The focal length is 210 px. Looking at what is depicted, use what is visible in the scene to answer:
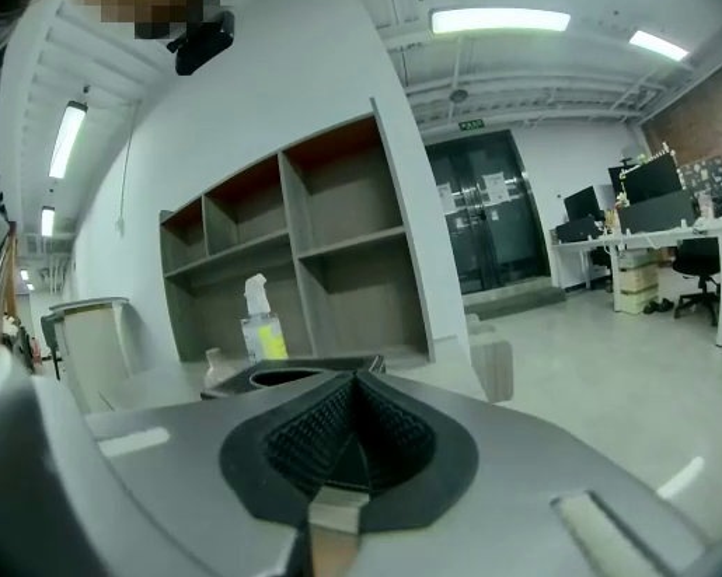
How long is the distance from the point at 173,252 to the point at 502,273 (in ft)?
11.658

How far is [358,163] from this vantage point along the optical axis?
527 millimetres

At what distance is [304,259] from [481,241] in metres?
3.098

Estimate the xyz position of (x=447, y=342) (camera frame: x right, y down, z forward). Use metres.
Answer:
(0.210, 0.133, 0.490)

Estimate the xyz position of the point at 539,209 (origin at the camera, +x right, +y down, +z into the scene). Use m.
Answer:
(2.507, -1.064, 2.329)

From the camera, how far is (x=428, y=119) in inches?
91.08

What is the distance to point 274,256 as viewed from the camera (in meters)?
0.618

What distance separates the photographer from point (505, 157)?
8.204ft

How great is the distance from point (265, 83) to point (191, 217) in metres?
0.614

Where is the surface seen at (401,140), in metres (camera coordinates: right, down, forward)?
(0.112, -0.400, 0.491)

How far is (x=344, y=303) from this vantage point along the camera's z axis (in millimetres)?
573

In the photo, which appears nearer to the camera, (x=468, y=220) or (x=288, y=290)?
(x=288, y=290)

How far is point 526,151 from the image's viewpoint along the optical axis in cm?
224.5

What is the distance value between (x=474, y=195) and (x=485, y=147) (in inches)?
32.23

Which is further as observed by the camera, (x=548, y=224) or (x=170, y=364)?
(x=548, y=224)

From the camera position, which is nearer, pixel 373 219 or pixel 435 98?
pixel 373 219

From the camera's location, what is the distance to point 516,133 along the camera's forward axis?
7.353 ft

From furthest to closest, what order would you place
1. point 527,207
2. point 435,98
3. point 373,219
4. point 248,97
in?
point 527,207
point 435,98
point 248,97
point 373,219

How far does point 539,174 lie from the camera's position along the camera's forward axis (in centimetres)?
223.9

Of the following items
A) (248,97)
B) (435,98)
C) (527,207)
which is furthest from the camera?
(527,207)

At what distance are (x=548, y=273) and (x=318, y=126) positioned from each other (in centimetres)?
341.8

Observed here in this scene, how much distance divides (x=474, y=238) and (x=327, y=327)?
3.028m

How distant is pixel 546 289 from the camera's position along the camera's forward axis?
2.467m
